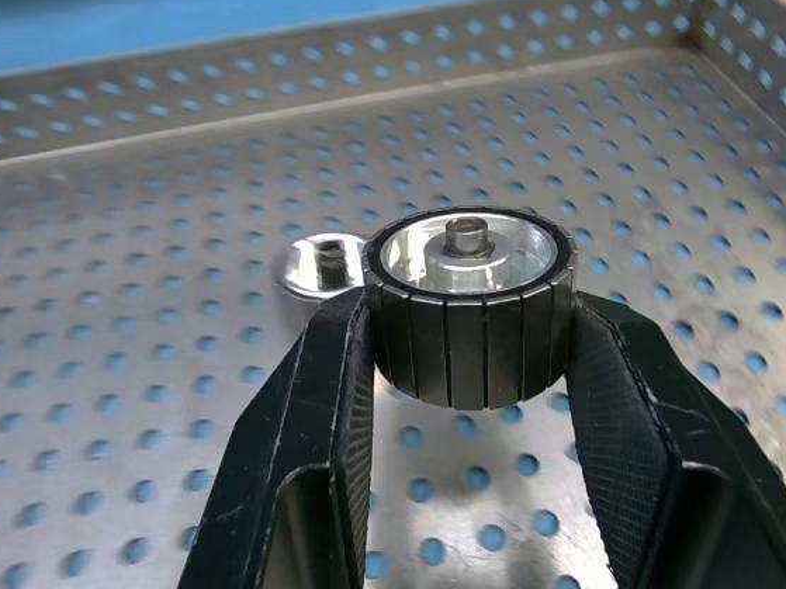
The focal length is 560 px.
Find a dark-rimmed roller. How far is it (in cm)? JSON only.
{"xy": [468, 301], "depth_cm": 8.1}
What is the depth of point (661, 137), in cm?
22.8
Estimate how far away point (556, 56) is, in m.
0.27
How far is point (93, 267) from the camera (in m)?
0.21
